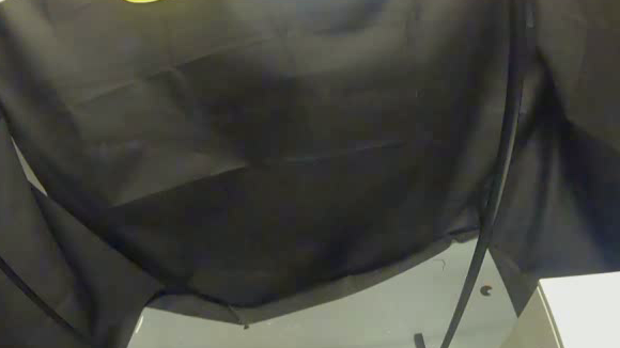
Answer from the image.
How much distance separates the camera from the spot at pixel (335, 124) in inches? 37.8 inches.
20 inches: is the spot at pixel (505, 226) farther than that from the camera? Yes.
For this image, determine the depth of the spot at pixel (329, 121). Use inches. 37.6 inches.
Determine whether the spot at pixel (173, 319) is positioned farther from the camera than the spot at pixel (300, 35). Yes.
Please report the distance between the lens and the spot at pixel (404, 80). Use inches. 36.4 inches.
